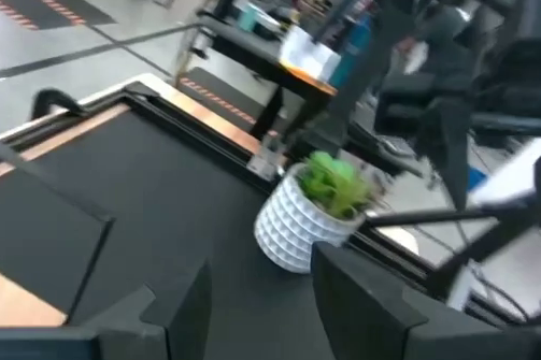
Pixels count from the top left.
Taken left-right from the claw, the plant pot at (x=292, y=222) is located 7 cm to the right.
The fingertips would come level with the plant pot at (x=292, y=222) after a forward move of 36 cm.
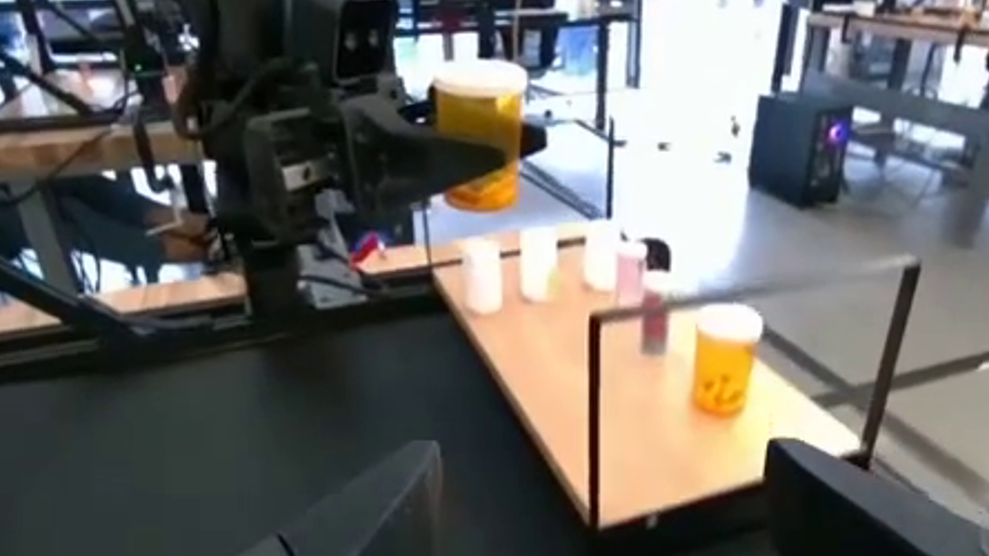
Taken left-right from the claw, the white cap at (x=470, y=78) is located 6 cm to the left.
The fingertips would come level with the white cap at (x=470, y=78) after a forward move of 32 cm.
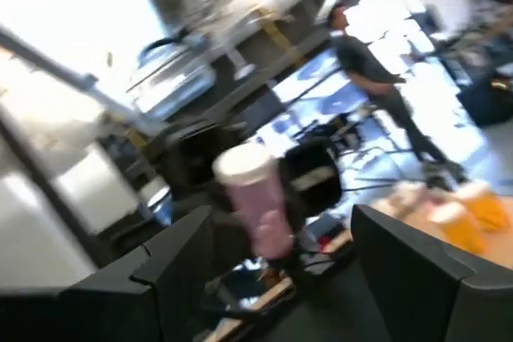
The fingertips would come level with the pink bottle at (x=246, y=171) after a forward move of 4 cm.
